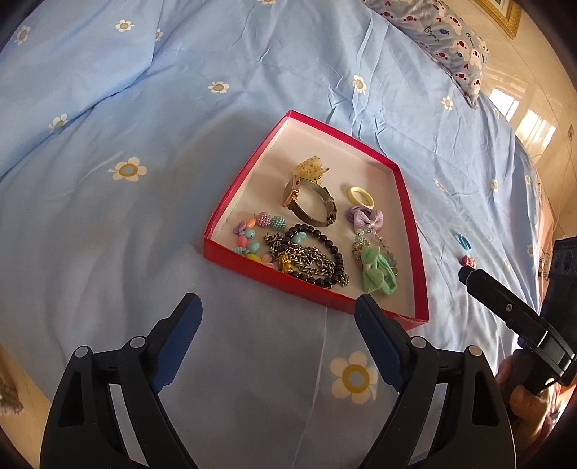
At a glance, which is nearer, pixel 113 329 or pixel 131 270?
pixel 113 329

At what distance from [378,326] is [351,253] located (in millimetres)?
140

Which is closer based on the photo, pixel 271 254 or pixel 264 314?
pixel 264 314

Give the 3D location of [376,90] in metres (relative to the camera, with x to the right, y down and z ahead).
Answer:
(0.246, -0.368, 0.429)

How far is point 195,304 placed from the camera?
0.10 meters

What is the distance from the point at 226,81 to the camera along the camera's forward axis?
1.323 feet

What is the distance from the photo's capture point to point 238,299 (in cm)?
16.2

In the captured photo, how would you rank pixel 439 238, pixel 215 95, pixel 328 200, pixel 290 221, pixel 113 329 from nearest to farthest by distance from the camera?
pixel 113 329, pixel 290 221, pixel 328 200, pixel 439 238, pixel 215 95

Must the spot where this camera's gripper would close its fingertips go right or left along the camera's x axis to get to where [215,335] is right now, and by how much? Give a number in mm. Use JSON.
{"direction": "left", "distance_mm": 44}

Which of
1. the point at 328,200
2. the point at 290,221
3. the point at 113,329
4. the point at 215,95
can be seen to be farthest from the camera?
the point at 215,95

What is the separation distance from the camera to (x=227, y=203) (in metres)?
0.18

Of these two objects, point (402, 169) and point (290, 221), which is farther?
point (402, 169)

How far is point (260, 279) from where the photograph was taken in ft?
0.55

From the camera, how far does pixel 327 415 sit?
12.0 centimetres

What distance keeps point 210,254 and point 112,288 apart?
9.0 cm

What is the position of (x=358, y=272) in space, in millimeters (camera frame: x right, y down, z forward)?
(78, 34, 204)

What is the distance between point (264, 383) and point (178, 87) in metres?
0.54

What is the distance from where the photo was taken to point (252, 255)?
176mm

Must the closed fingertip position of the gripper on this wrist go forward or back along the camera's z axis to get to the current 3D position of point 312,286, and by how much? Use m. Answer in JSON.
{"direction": "forward", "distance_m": 0.021}

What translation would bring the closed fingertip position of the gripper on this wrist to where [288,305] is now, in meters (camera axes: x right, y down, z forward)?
(0.008, 0.018, 0.037)

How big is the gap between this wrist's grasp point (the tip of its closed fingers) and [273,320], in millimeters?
39

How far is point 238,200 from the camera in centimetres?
20.7

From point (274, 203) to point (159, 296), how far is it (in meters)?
0.14

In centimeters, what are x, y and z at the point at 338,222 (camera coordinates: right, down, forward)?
(6.6, -1.7, 23.7)

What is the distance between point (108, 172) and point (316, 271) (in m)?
0.26

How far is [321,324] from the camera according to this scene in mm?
165

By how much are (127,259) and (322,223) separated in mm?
185
